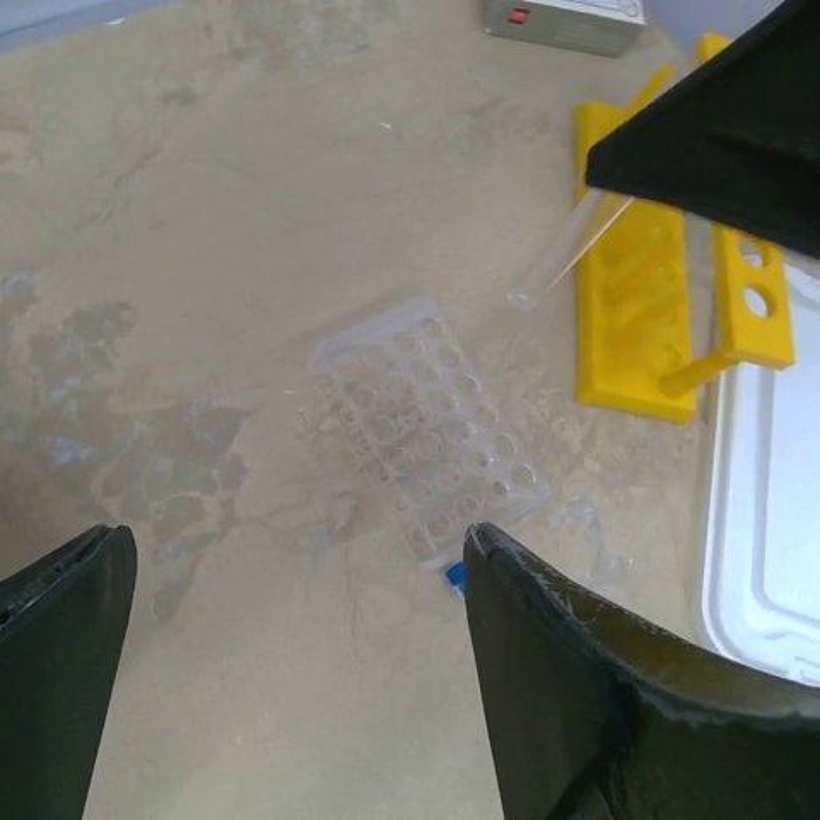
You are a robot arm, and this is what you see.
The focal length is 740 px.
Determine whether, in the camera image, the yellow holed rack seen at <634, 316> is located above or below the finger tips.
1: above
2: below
1
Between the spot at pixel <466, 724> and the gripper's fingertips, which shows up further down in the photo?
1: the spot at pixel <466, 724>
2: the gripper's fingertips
1
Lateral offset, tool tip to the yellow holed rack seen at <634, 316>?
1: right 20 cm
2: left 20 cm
1
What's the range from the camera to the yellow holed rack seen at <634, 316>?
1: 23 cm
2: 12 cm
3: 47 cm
3
